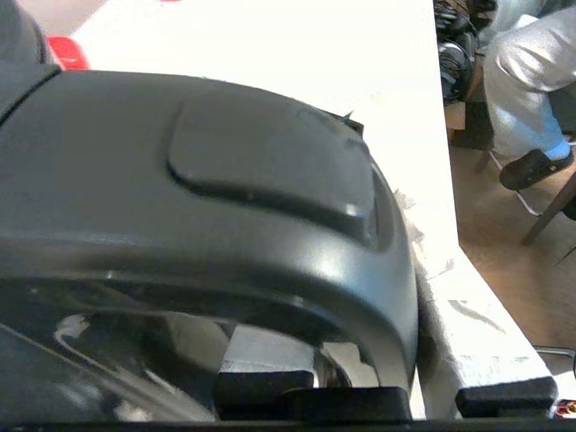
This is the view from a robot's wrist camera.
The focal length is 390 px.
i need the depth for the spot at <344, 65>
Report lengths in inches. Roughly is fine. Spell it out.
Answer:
twenty-five inches
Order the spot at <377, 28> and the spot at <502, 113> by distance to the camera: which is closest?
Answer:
the spot at <377, 28>
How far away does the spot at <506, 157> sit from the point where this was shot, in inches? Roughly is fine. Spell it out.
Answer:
fifty-four inches
